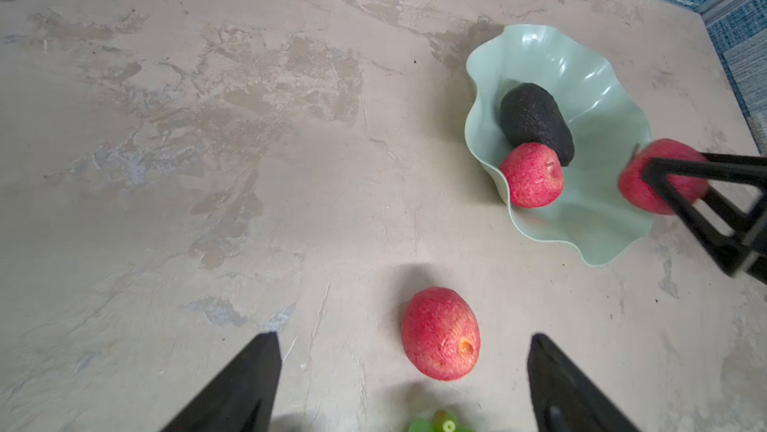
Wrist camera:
1. Which way should the camera pan to push the fruit bowl @ (590, 219) out of the frame as quickly as possible: left or right?
left
2. Suppose the image is a map with north at the top. Is the red apple @ (439, 331) north of the avocado @ (532, 121)?
no
